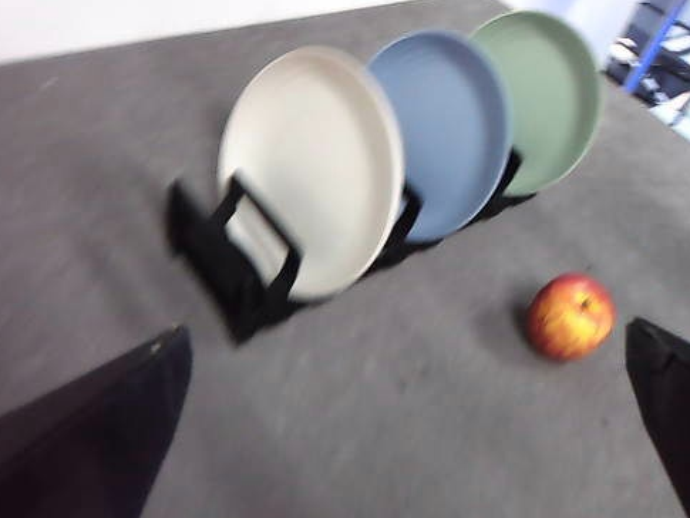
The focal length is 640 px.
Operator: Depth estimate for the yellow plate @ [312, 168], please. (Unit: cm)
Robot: Its depth is about 57.1 cm.
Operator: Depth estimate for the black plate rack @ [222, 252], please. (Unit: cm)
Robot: Its depth is about 50.7 cm.
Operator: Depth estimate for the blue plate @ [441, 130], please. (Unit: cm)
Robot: Its depth is about 63.3 cm.
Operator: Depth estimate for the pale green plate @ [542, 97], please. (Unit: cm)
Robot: Its depth is about 71.2 cm.
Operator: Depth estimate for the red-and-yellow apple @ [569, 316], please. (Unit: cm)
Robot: Its depth is about 57.0 cm.
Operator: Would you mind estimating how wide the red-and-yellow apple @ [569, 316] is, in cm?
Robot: 8.5 cm
